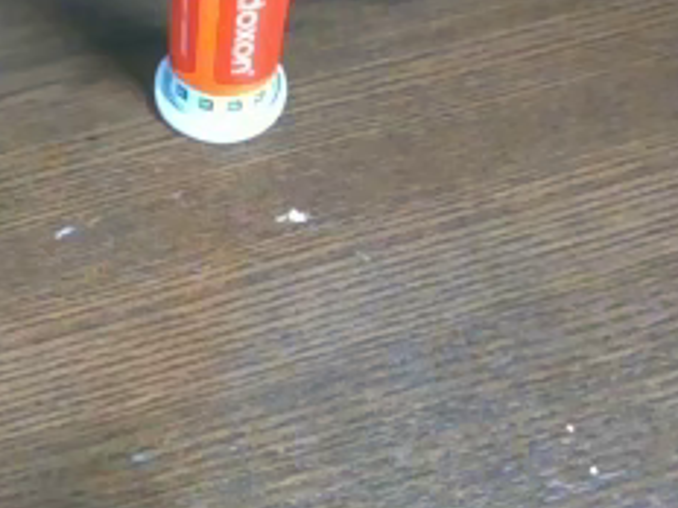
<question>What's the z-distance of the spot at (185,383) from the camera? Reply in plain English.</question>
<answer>About 20.9 cm.</answer>
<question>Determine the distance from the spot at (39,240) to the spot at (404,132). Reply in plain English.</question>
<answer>Close to 9.9 cm.</answer>
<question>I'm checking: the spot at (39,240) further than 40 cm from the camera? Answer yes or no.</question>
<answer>no</answer>
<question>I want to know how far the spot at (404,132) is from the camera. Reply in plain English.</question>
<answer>Its depth is about 25.9 cm.</answer>
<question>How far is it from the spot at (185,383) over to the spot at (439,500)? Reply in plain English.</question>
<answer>It comes to 5.8 cm.</answer>
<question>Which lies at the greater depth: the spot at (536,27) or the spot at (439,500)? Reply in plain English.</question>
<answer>The spot at (536,27), I'd say.</answer>
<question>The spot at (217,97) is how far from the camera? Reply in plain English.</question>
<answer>It's about 24.0 cm away.</answer>
